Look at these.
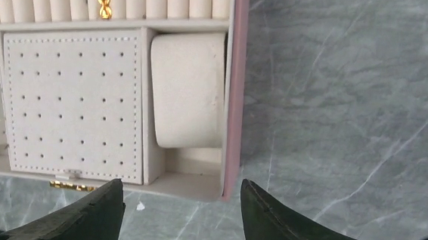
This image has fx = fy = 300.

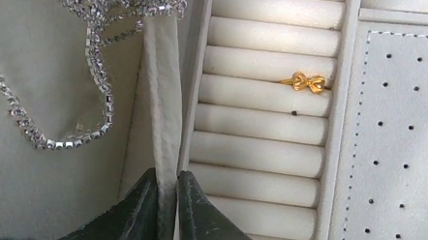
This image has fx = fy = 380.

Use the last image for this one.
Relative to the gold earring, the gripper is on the left.
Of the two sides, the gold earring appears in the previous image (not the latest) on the left.
